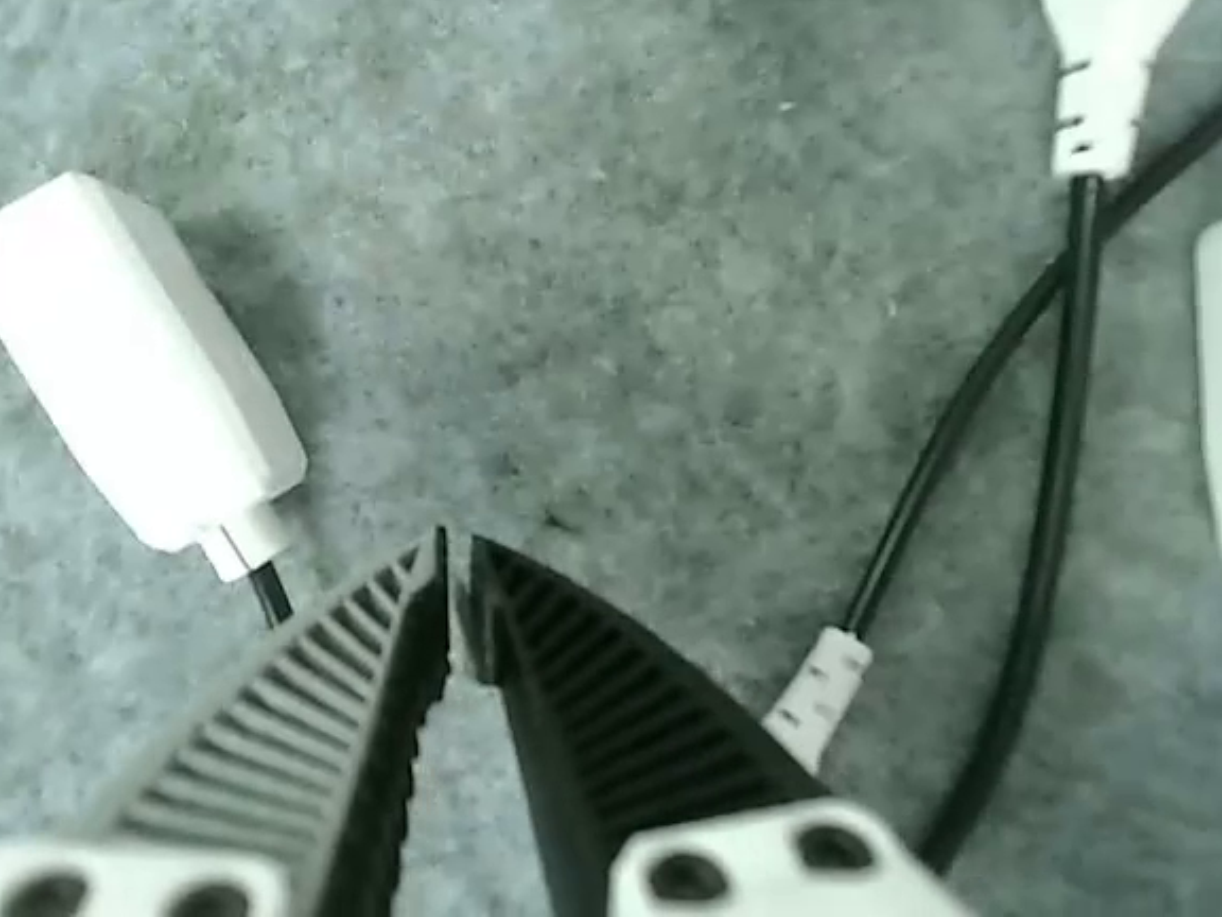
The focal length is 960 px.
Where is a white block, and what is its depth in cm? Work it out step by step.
Location: (128, 353)
Opposite edges: (29, 193), (262, 563)
Size in pixels = √((262 - 29)² + (563 - 193)²) = 437 px
Actual size ≈ 5.7 cm
Depth = focal length × actual size / size in pixels = 960 × 5.7 / 437 = 12.5 cm
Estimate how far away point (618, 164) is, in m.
0.14
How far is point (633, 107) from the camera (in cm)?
14.4
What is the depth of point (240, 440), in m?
0.13
